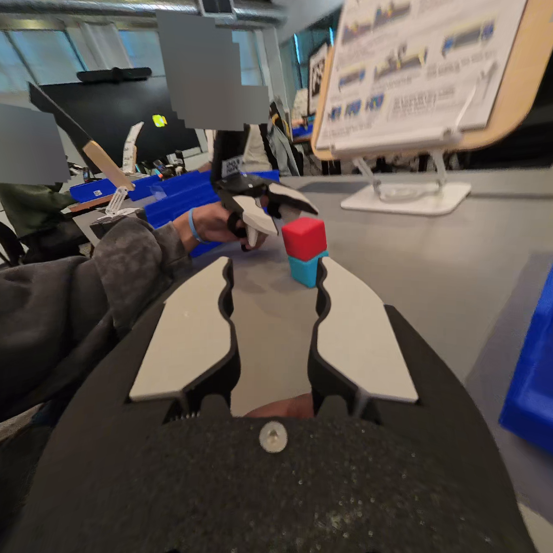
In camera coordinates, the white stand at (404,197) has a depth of 19 in.
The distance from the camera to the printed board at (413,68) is 14 in.
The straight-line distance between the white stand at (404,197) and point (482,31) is 9 in.
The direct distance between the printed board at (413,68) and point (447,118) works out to 4 in.
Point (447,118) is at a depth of 13 in.
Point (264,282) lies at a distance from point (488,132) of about 15 in.
